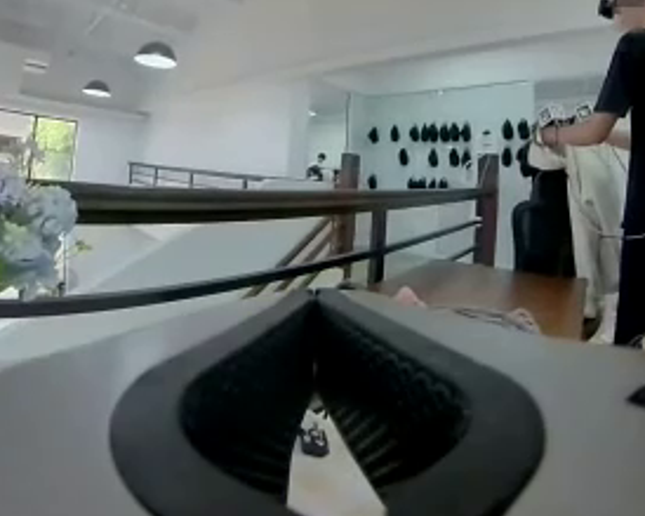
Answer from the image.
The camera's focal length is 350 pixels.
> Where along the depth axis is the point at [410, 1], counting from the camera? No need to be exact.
253 centimetres
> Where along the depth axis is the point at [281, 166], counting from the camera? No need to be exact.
416 centimetres
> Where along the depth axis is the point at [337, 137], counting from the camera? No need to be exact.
502 centimetres
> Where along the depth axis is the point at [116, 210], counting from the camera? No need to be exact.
61 centimetres
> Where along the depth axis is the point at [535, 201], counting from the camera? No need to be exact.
139 centimetres
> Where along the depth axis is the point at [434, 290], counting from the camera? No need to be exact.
117 centimetres
